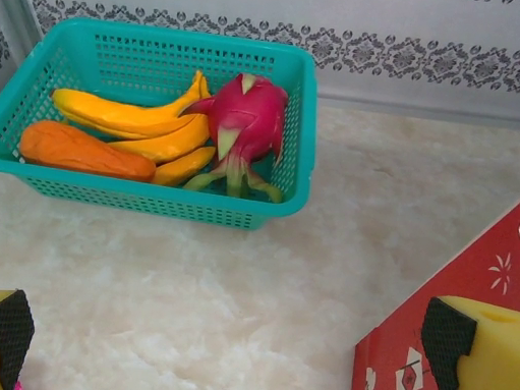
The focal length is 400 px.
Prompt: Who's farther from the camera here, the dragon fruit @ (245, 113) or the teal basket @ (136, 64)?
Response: The teal basket is the farther one.

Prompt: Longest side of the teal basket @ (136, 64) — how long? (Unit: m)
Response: I'd put the teal basket @ (136, 64) at 0.36 meters.

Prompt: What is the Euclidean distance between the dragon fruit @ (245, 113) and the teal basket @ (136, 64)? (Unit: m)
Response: Straight line: 0.21 meters.

